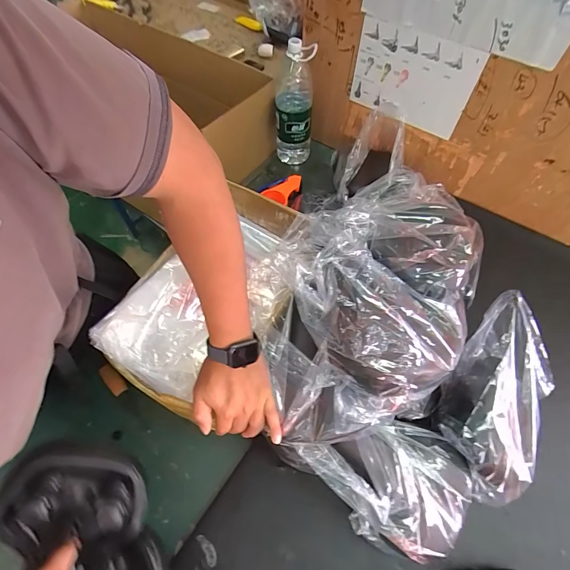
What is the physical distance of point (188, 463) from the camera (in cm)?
64.9

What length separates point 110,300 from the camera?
68.5cm

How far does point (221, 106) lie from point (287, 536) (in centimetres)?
117.0

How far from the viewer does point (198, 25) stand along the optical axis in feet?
4.41

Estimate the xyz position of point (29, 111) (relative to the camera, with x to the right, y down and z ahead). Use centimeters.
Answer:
(-15.4, -10.4, 20.8)

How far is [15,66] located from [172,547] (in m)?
0.69

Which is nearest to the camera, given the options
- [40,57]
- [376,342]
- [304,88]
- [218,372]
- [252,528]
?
[40,57]

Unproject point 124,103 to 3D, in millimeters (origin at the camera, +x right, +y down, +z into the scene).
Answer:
(-119, -135, 258)

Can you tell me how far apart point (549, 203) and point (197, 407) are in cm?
90.2

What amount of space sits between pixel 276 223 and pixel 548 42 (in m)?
0.59

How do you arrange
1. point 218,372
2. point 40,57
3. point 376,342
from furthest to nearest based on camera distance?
point 218,372 > point 376,342 > point 40,57

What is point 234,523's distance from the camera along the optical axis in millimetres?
604

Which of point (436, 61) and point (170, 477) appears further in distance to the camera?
point (436, 61)

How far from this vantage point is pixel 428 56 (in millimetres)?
741

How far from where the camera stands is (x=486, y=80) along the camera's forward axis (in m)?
0.70

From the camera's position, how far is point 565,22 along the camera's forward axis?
1.934ft

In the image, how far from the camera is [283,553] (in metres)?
0.58

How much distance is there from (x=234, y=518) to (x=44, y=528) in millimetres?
286

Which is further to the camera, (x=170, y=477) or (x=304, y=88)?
(x=304, y=88)

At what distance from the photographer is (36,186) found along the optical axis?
0.889 feet

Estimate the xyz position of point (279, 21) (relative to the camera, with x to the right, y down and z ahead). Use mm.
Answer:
(-19, -899, 1184)

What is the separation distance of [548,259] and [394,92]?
0.57 m

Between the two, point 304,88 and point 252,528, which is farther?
point 304,88
